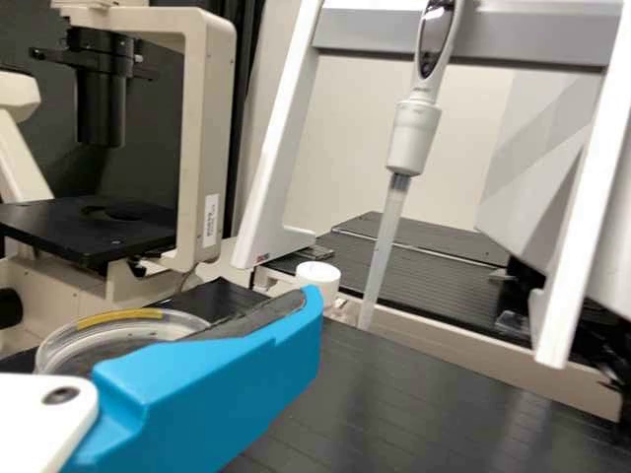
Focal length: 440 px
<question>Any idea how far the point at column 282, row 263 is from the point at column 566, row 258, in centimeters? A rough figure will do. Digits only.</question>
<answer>27</answer>
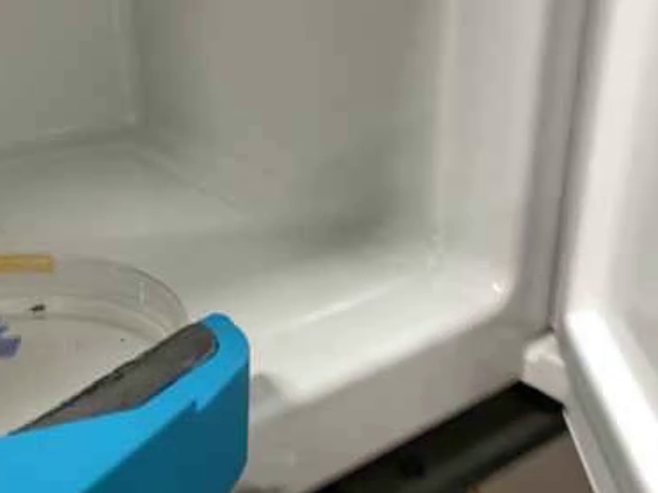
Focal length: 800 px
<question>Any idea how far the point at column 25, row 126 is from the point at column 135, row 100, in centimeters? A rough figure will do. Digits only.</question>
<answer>5</answer>
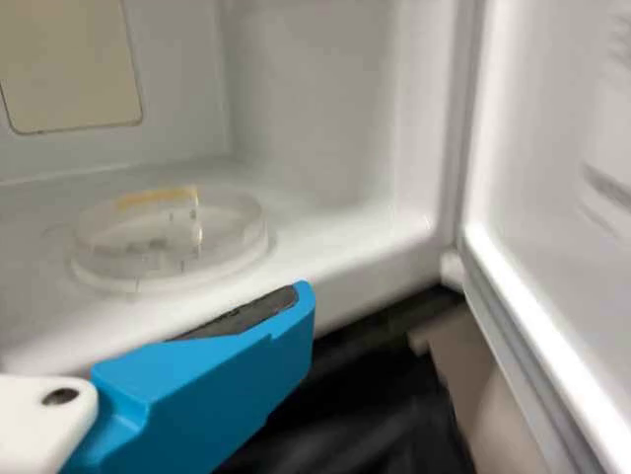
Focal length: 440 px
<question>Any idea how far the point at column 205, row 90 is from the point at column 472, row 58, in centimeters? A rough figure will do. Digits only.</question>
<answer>25</answer>
